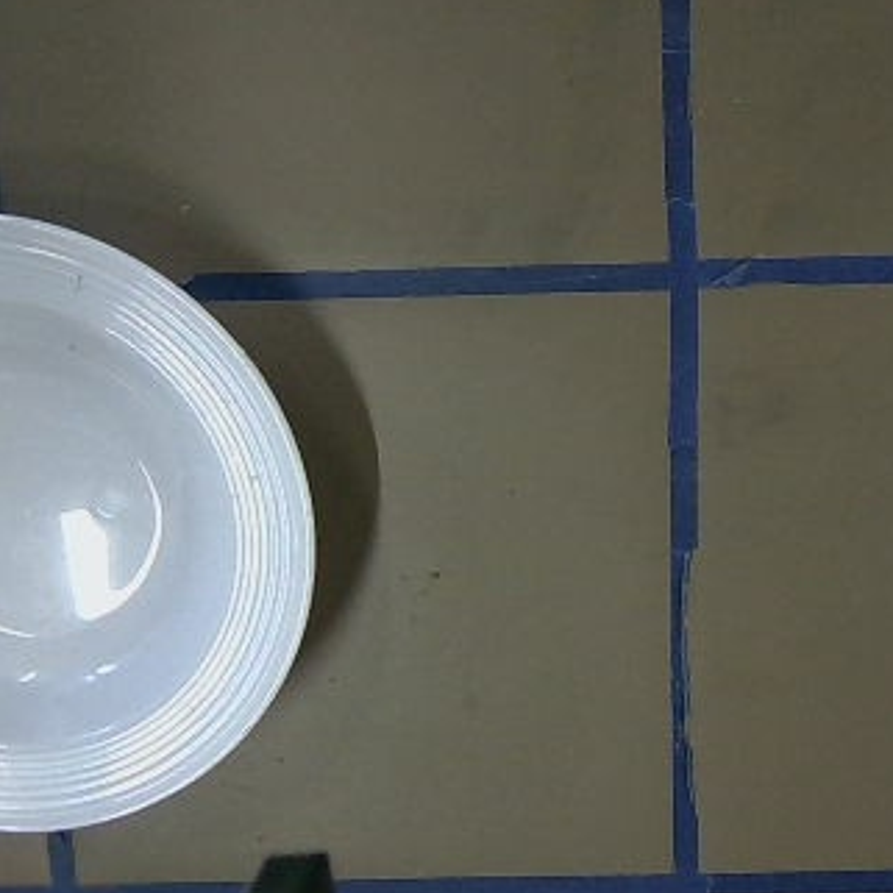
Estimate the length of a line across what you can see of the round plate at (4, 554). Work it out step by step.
Real span ≈ 22.3 cm
Edges: (20, 218), (20, 830)
Span in the image = 830 - 218 = 612 px
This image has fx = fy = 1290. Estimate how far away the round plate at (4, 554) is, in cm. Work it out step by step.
Depth = focal length × real span / span in the image = 1290 × 22.3 / 612 = 47.0 cm
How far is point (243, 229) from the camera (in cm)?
46.1
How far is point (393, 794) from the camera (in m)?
0.504
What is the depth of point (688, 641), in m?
0.491
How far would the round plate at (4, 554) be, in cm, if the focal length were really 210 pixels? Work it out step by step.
Depth = focal length × real span / span in the image = 210 × 22.3 / 612 = 7.7 cm
